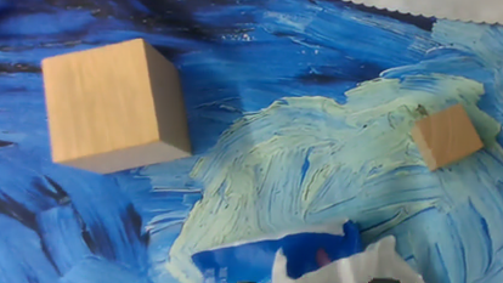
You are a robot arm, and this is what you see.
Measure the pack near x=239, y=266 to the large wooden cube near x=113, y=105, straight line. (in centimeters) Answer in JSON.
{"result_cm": 11}
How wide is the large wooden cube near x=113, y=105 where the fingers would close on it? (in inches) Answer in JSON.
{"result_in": 3}
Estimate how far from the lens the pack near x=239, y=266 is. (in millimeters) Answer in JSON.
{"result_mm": 298}
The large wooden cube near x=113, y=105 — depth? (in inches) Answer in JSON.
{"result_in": 12}
